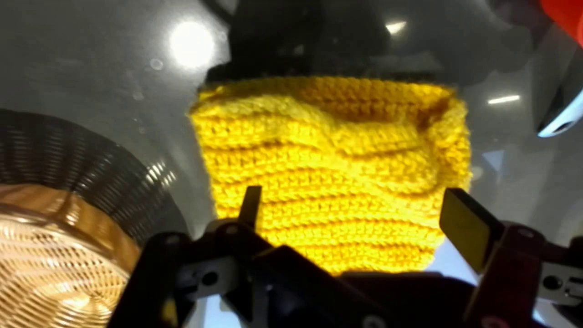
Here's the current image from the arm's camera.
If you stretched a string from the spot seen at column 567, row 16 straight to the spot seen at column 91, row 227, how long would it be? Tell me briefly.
I get 26.0 cm.
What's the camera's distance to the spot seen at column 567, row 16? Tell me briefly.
That's 15.1 cm.
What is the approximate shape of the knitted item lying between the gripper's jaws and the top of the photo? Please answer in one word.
Square
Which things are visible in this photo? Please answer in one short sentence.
A yellow knitted cloth, a dark woven basket, a light tan woven basket, part of a red object and a black gripper are visible on or above a dark, shiny surface.
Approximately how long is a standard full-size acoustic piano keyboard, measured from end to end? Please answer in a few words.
About 1.2 metres
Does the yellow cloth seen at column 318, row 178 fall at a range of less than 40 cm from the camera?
Yep
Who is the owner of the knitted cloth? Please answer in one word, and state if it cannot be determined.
Unknown
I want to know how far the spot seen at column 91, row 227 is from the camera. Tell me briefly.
18.8 cm, roughly.
